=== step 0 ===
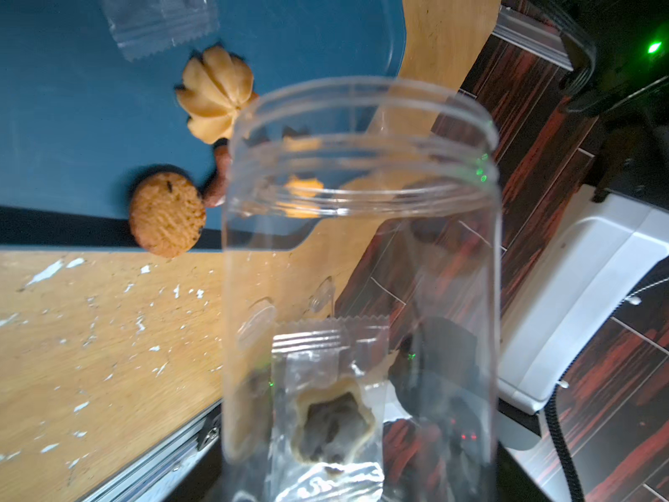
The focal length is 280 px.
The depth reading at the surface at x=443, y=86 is 0.494 m.
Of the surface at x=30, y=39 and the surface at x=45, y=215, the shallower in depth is the surface at x=30, y=39.
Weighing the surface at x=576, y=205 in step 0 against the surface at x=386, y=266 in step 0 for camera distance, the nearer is the surface at x=386, y=266 in step 0.
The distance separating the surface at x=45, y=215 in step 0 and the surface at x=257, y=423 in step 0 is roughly 0.128 m.
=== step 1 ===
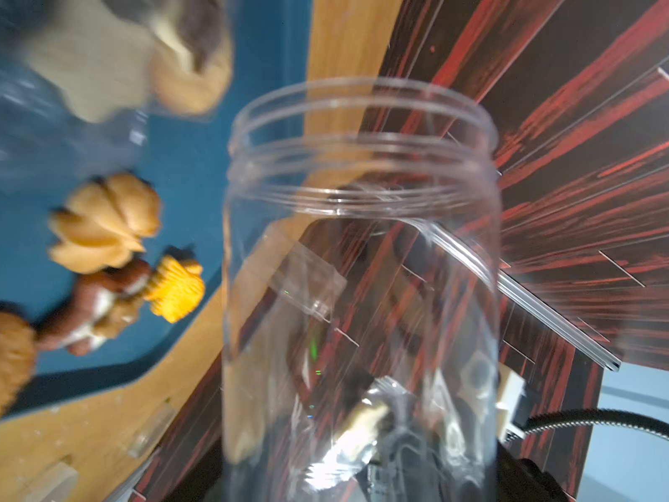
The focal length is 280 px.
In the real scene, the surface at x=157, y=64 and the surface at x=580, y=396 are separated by 1.032 m, point to point.
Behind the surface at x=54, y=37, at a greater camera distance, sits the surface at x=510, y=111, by 0.295 m.
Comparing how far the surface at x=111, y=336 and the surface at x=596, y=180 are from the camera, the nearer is the surface at x=111, y=336.
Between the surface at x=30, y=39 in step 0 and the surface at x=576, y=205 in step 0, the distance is 0.289 m.
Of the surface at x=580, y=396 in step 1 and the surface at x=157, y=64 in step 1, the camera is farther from the surface at x=580, y=396 in step 1.
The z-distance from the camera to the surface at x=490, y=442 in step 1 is 0.062 m.
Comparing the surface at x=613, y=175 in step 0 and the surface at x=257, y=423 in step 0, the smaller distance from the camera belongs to the surface at x=257, y=423 in step 0.
